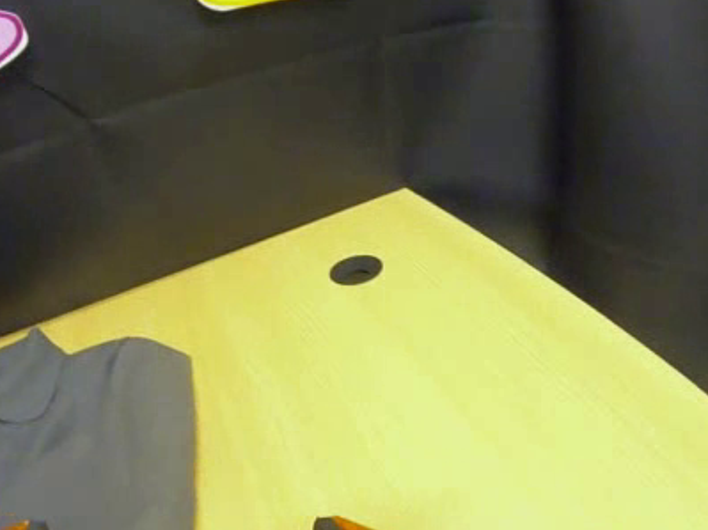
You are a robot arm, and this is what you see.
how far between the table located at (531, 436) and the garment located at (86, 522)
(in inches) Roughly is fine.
11 in
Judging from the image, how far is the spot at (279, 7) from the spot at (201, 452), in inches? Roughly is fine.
18 in
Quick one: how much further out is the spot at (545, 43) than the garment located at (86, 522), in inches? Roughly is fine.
13 in
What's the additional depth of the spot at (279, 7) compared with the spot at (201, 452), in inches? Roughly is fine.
5 in
